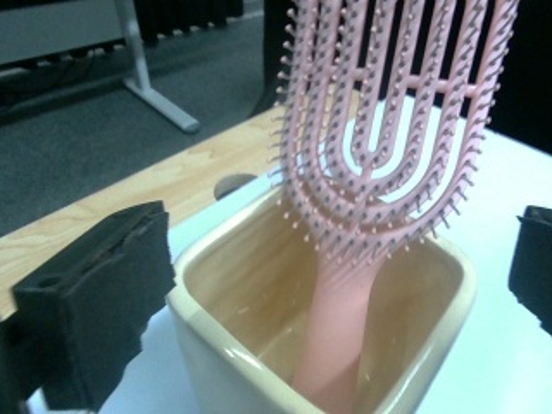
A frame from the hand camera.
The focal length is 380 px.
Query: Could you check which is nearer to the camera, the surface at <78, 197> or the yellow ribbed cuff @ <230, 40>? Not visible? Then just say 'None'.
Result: None
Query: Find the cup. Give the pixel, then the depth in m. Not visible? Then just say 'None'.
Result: <266, 309>, 0.191 metres
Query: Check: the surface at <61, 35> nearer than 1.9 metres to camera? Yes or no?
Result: Yes
